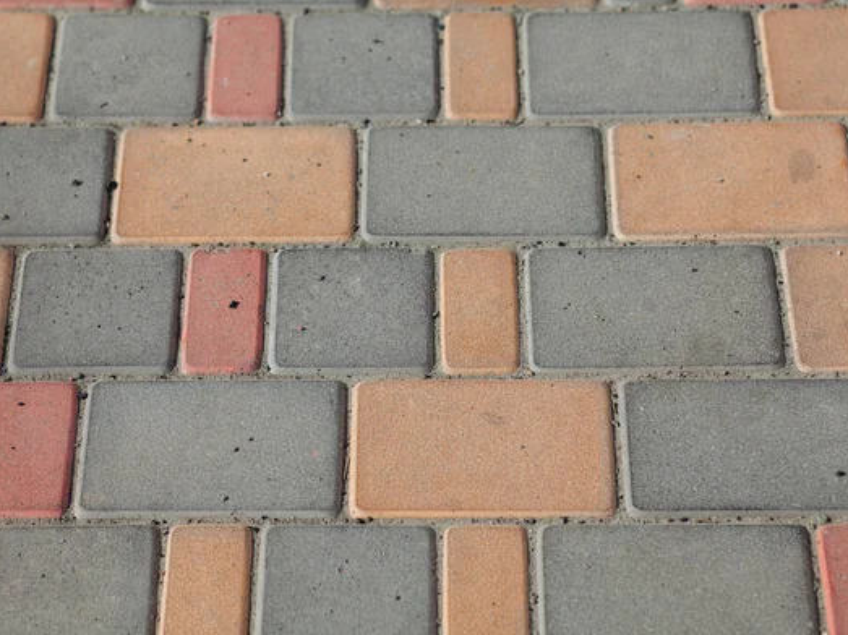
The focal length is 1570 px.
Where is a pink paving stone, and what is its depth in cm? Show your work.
Position in the image: (224, 313)
Edges: (216, 373), (232, 251)
Span in the image = √((232 − 216)² + (373 − 251)²) = 123 px
Real span ≈ 8.5 cm
Depth = focal length × real span / span in the image = 1570 × 8.5 / 123 = 108.5 cm
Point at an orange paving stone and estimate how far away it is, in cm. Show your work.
Position in the image: (479, 449)
Edges: (352, 449), (612, 449)
Span in the image = 612 − 352 = 260 px
Real span ≈ 17.5 cm
Depth = focal length × real span / span in the image = 1570 × 17.5 / 260 = 105.7 cm
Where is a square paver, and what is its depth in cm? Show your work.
Position in the image: (98, 311)
Edges: (15, 323), (177, 300)
Span in the image = √((177 − 15)² + (323 − 300)²) = 164 px
Real span ≈ 11.4 cm
Depth = focal length × real span / span in the image = 1570 × 11.4 / 164 = 109.1 cm
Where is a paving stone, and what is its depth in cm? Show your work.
Position in the image: (214, 449)
Edges: (85, 452), (341, 446)
Span in the image = √((341 − 85)² + (452 − 446)²) = 256 px
Real span ≈ 17.4 cm
Depth = focal length × real span / span in the image = 1570 × 17.4 / 256 = 106.7 cm
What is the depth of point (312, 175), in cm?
111.7
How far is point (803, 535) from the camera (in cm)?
103.6
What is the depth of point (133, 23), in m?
1.162
